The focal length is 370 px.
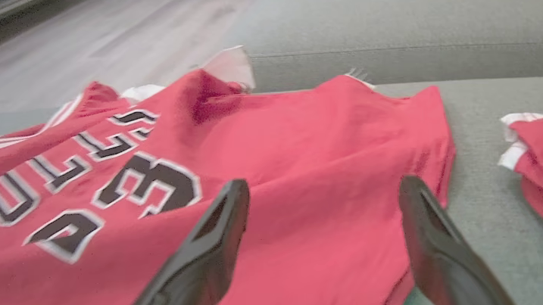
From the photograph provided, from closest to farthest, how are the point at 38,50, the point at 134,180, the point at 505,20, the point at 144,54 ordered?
1. the point at 134,180
2. the point at 505,20
3. the point at 144,54
4. the point at 38,50

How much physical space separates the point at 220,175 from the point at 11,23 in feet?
9.543

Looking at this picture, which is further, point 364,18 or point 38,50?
point 38,50

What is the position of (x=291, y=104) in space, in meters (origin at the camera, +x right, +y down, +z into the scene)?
(0.017, -0.039, 0.306)

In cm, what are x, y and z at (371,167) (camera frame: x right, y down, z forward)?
(5.4, 0.8, 19.7)

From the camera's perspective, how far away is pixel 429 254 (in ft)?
0.256

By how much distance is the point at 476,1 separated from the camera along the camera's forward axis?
1.647 feet

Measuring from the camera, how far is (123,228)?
0.620ft

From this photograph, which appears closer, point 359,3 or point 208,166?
point 208,166

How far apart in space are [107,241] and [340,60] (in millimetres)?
399

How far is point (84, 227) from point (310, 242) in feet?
0.433

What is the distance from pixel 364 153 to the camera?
0.206 metres

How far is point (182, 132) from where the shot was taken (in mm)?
272

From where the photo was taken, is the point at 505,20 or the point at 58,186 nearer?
the point at 58,186

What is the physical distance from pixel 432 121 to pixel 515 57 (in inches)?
12.24

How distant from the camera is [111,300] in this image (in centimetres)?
18.0

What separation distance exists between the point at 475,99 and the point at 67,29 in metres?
2.351

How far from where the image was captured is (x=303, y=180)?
195mm

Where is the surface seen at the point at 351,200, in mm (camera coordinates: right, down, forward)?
(42, 25, 191)

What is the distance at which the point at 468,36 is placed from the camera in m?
0.457

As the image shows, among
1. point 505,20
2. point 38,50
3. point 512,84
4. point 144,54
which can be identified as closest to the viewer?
point 512,84

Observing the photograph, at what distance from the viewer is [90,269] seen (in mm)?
185

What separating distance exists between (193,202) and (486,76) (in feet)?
1.381
